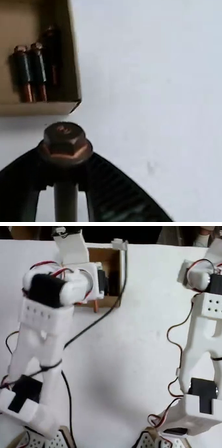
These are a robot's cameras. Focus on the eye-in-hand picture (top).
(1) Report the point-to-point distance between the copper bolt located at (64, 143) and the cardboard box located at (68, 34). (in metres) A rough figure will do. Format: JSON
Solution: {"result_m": 0.24}
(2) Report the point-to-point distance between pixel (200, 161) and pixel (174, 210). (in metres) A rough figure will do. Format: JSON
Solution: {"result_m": 0.07}
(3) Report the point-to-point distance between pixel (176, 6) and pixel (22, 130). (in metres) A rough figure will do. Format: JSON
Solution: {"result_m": 0.29}
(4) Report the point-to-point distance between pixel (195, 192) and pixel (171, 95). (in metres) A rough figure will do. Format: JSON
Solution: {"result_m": 0.13}
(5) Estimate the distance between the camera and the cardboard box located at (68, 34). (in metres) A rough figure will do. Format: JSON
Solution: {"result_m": 0.33}
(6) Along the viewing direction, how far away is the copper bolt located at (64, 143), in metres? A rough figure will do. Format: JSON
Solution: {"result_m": 0.12}
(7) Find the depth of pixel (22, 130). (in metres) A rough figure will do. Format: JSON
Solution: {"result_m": 0.32}
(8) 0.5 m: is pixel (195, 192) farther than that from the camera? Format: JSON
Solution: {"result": false}
